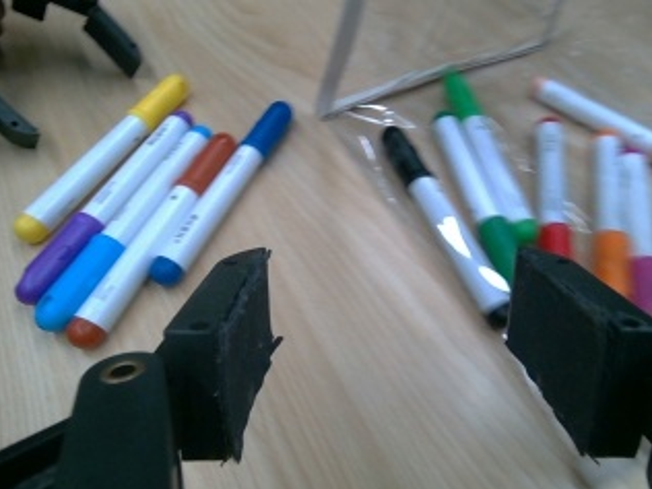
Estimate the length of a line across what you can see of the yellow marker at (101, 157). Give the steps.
Physical size ≈ 13.2 cm
Edge pixels: (21, 237), (183, 77)
Size in pixels = √((183 - 21)² + (237 - 77)²) = 228 px
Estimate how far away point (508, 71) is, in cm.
33.1
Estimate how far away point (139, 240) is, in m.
0.211
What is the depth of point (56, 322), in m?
0.188
